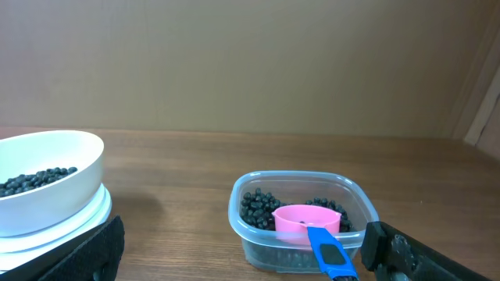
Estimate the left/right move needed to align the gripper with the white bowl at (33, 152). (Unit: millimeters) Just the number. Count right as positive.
-307
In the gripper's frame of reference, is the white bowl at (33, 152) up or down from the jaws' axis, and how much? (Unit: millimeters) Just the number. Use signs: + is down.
94
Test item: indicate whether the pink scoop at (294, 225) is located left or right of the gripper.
right
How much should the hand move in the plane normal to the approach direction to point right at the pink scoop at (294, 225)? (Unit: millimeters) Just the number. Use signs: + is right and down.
[48, 119]
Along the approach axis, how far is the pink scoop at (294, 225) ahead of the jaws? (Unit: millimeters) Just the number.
132
